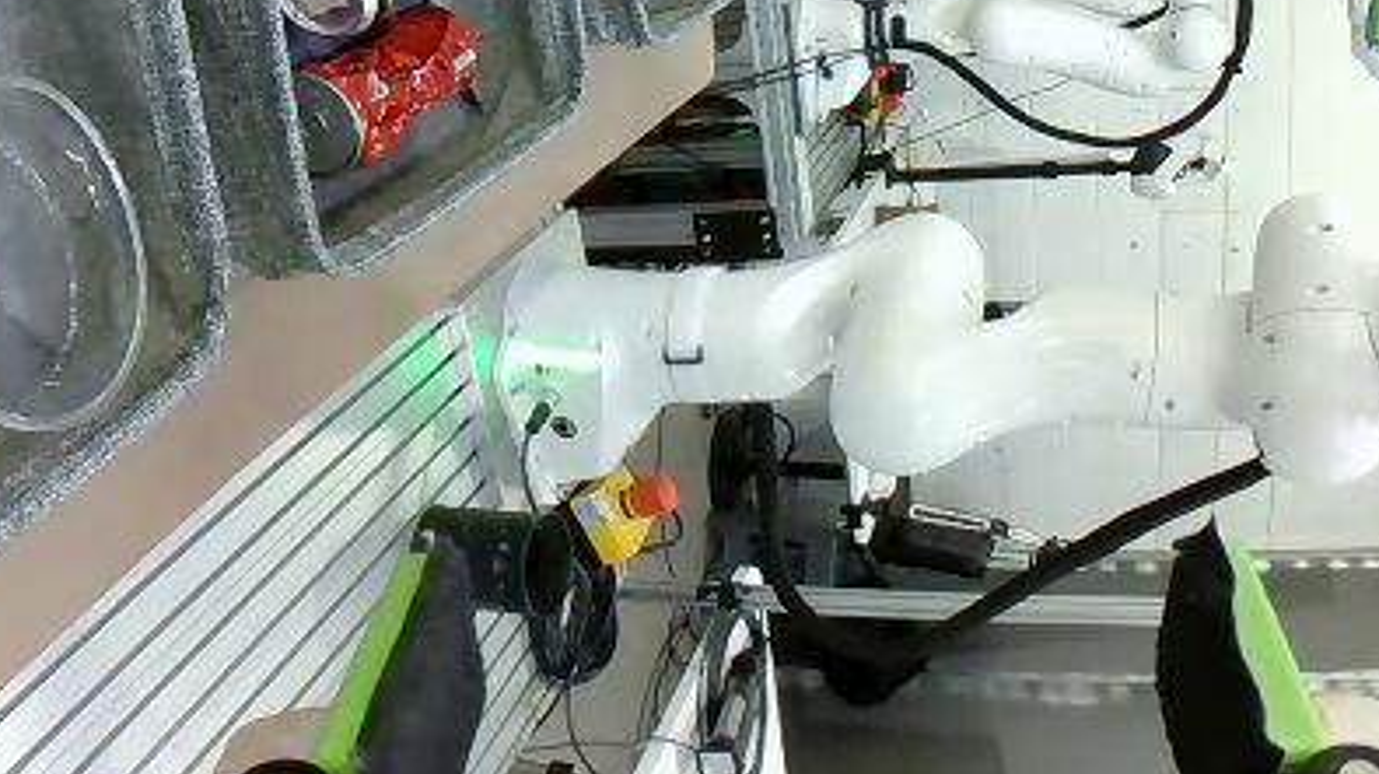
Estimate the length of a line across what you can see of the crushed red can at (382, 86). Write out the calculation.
Real size: about 4.6 cm
Opposite edges: (360, 47), (408, 132)
Size in pixels = sqrt((408 - 360)^2 + (132 - 47)^2) = 98 px
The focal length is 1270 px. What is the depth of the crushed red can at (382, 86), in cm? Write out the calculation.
Depth = focal length * real size / size in pixels = 1270 * 4.6 / 98 = 59.6 cm
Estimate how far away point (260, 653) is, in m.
0.736
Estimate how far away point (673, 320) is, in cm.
101.7
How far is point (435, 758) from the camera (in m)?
0.118
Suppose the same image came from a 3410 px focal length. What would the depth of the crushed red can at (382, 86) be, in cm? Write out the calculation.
Depth = focal length * real size / size in pixels = 3410 * 4.6 / 98 = 160.1 cm
